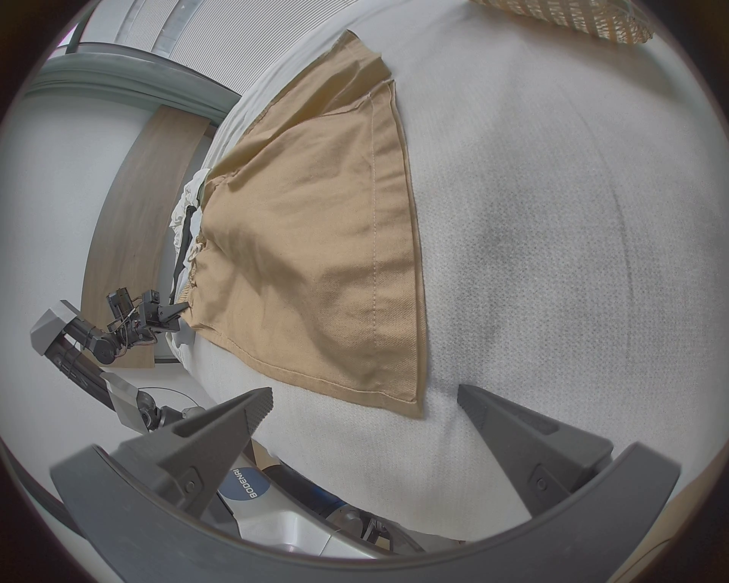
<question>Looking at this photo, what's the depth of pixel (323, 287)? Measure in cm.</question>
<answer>around 10.4 centimetres</answer>
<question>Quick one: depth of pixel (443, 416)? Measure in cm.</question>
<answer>around 7.8 centimetres</answer>
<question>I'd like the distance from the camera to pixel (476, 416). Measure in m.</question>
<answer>around 0.065 metres</answer>
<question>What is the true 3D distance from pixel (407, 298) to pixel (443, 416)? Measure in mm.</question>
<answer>around 59 millimetres</answer>
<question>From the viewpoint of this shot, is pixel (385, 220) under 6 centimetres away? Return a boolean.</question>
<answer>false</answer>
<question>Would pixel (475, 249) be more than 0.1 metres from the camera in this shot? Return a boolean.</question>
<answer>false</answer>
